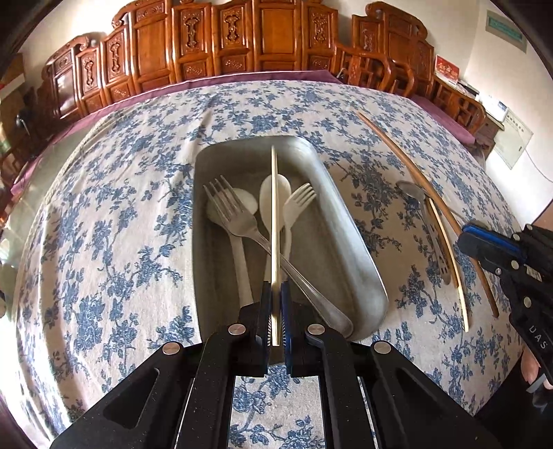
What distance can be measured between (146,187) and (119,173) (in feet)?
0.284

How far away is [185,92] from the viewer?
44.5cm

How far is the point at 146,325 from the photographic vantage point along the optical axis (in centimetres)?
15.4

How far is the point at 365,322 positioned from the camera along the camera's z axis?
0.526ft

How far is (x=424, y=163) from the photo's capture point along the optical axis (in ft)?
1.011

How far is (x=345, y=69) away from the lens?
2.676 feet

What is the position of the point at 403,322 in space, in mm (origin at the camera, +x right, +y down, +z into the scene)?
(121, 83, 163)

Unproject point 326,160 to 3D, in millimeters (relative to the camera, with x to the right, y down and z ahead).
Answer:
(71, -105, 281)

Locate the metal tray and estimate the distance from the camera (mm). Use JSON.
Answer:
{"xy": [349, 220], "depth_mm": 159}

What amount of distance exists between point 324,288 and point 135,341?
0.596ft

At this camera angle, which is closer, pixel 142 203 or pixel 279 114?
pixel 142 203

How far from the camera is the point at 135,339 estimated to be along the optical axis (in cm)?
14.5

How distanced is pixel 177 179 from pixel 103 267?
0.146m

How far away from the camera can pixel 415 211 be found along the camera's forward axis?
0.240 meters

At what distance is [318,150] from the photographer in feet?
0.965

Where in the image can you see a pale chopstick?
(274, 220)

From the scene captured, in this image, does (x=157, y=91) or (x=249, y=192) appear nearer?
(x=249, y=192)

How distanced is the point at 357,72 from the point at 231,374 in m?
1.114

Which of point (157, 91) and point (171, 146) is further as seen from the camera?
point (157, 91)
